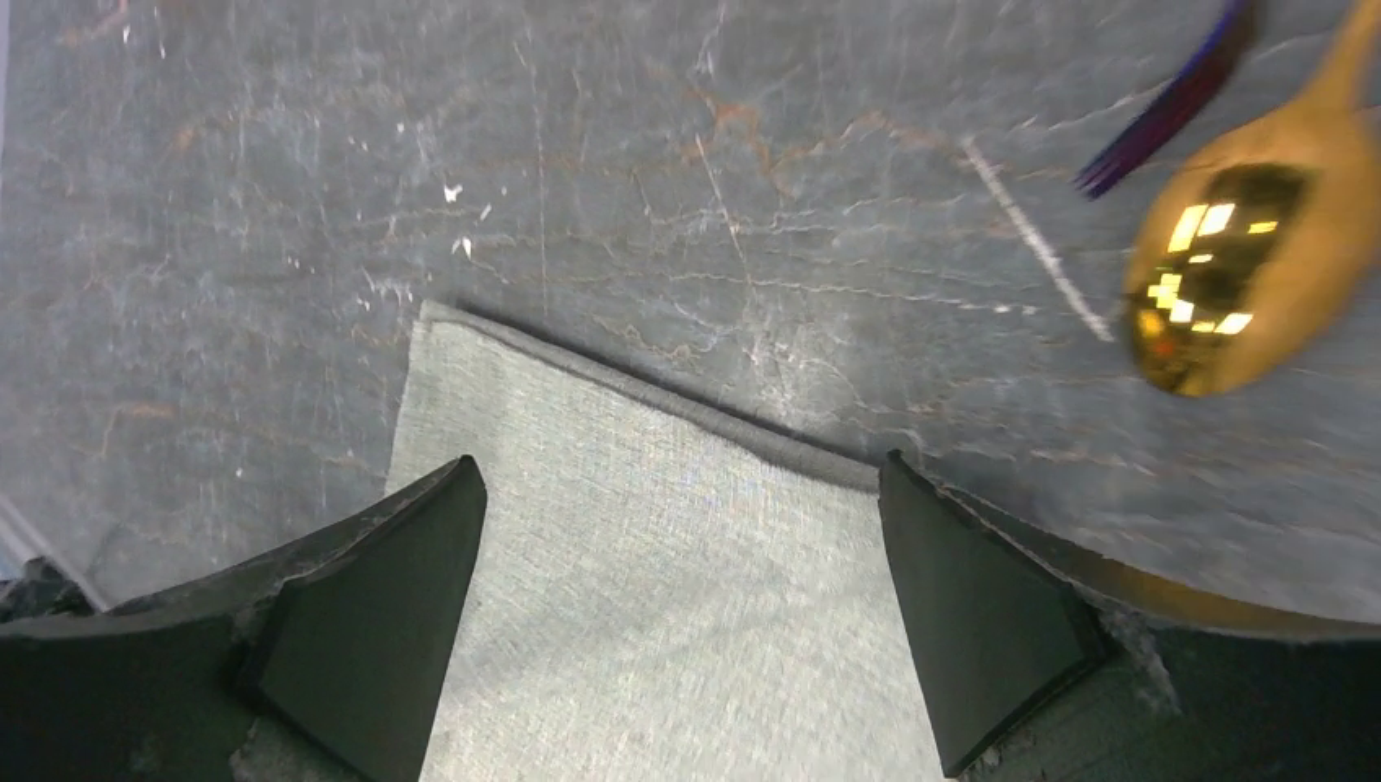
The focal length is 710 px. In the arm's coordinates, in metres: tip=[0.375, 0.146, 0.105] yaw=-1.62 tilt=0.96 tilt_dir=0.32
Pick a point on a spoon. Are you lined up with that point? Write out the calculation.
Spoon: at (1258, 237)
Going straight down, the gripper lands at: (811, 439)
Gap right in the picture ≈ 0.112 m
Gap up in the picture ≈ 0.052 m
Picture right, in the arm's axes = (cos(yaw), sin(yaw)) = (cos(-1.62), sin(-1.62)) = (-0.049, -0.999)
Picture up, in the arm's axes = (-sin(yaw), cos(yaw)) = (0.999, -0.049)
Move = gap right × picture right + gap up × picture up = 0.112 × (-0.049, -0.999) + 0.052 × (0.999, -0.049) = (0.046, -0.114) m
Target = tip + move = (0.375, 0.146) + (0.046, -0.114) = (0.421, 0.032) m
Distance to move = √(0.046² + (-0.114)²) = 0.123 m
Lined up (within 0.02 m)? 0.123 ≥ 0.02, so no
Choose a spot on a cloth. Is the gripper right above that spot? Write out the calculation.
Cloth: at (683, 650)
Going straight down, the gripper lands at: (811, 439)
Gap right in the picture ≈ -0.050 m
Gap up in the picture ≈ -0.081 m
Picture right, in the arm's axes = (cos(yaw), sin(yaw)) = (cos(-1.62), sin(-1.62)) = (-0.049, -0.999)
Picture up, in the arm's axes = (-sin(yaw), cos(yaw)) = (0.999, -0.049)
Move = gap right × picture right + gap up × picture up = -0.050 × (-0.049, -0.999) + (-0.081) × (0.999, -0.049) = (-0.078, 0.054) m
Target = tip + move = (0.375, 0.146) + (-0.078, 0.054) = (0.297, 0.200) m
Distance to move = √((-0.078)² + 0.054²) = 0.095 m
Lined up (within 0.02 m)? 0.095 ≥ 0.02, so no
